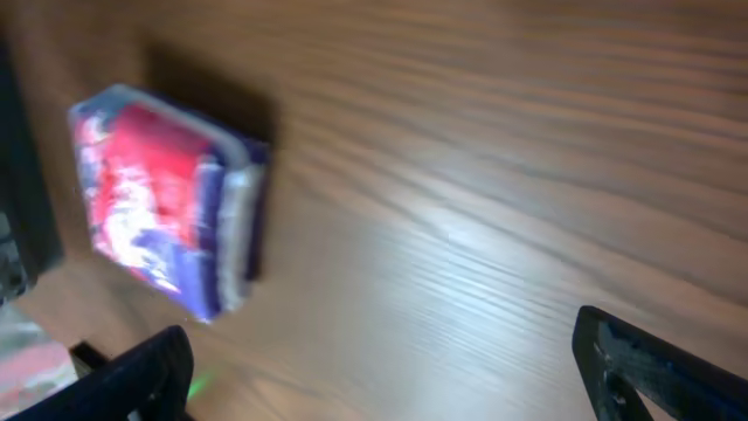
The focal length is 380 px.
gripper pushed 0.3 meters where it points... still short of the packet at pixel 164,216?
No.
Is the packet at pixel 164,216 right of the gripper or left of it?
Left.
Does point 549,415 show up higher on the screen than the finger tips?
No.
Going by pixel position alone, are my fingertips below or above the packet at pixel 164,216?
Below.
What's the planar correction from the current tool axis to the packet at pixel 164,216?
0.122 meters left, 0.025 meters down.
